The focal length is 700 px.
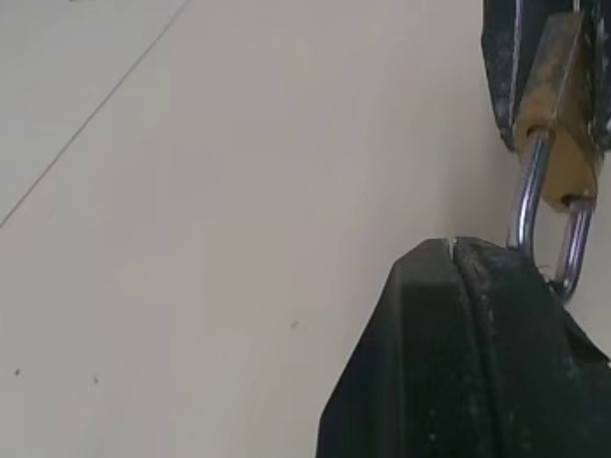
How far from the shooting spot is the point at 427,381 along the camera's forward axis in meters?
0.06

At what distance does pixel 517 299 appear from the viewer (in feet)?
0.23

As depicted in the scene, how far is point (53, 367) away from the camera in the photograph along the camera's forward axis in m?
0.25

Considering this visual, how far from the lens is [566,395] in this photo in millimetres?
61

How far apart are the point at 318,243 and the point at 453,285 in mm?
189

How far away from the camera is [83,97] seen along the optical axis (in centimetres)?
40.2

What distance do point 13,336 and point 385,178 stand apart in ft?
0.50

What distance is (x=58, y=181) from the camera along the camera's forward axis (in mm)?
341

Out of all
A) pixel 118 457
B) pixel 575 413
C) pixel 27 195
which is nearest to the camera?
pixel 575 413

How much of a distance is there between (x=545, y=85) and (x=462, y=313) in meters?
0.05

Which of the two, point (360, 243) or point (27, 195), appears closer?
point (360, 243)

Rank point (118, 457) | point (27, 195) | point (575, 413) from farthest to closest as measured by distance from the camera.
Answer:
1. point (27, 195)
2. point (118, 457)
3. point (575, 413)

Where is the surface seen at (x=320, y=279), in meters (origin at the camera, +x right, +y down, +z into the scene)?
(0.006, 0.018, 0.248)

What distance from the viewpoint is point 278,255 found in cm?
26.3

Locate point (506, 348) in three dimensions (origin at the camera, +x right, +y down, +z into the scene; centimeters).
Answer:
(1.9, 1.1, 6.5)

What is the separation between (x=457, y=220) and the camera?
24.9 cm

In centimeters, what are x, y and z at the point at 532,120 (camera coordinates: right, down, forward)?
(3.5, -1.7, 10.3)

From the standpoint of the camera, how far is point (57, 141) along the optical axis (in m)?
0.37

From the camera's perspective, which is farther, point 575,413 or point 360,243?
point 360,243

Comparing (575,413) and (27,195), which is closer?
(575,413)

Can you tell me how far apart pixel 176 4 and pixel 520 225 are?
0.42 metres

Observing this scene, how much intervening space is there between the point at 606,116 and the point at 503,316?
5.0 centimetres

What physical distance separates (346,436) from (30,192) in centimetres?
30.7
